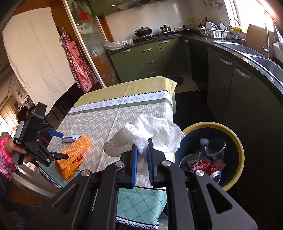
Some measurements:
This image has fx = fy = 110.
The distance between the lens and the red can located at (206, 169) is 25.0 cm.
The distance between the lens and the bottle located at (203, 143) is 32.8 cm.
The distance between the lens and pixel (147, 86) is 47.6 cm.
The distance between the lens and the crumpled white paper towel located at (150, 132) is 13.2 cm.
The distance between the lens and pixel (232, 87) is 51.4 cm.
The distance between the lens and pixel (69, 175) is 24.7 cm.
